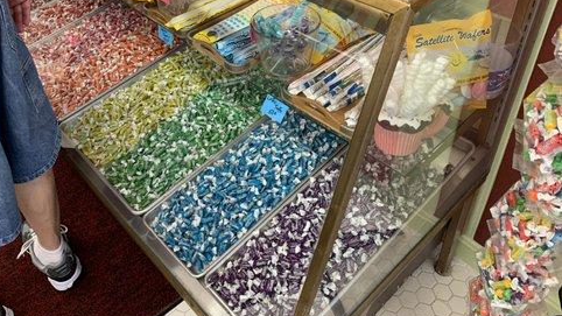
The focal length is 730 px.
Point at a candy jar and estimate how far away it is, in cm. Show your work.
Location: (286, 37)
Endpoints: (280, 77), (289, 5)
Span in the image = √((289 − 280)² + (77 − 5)²) = 73 px
Actual span ≈ 17.9 cm
Depth = focal length × actual span ÷ span in the image = 730 × 17.9 ÷ 73 = 179.0 cm
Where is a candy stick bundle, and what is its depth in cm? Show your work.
Location: (338, 77)
Endpoints: (308, 98), (381, 43)
Span in the image = √((381 − 308)² + (98 − 43)²) = 91 px
Actual span ≈ 20.4 cm
Depth = focal length × actual span ÷ span in the image = 730 × 20.4 ÷ 91 = 163.6 cm
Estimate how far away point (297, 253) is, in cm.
182.7
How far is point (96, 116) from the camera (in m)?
2.271
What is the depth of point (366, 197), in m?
1.816
